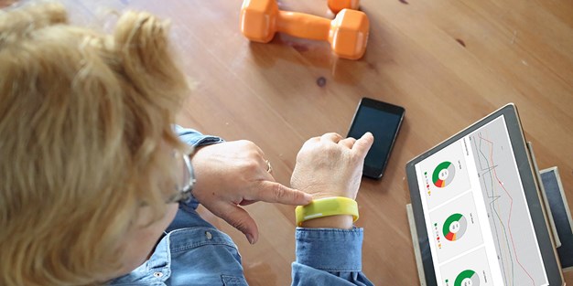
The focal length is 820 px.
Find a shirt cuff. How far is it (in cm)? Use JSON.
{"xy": [330, 248], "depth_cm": 96.3}
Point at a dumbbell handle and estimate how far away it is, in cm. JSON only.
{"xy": [303, 26], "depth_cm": 114.9}
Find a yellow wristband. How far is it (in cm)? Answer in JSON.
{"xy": [327, 208], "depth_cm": 97.2}
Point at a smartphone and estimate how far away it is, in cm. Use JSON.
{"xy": [381, 131], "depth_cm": 107.7}
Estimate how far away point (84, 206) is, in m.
0.717
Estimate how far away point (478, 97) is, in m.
1.089
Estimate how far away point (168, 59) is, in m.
0.769
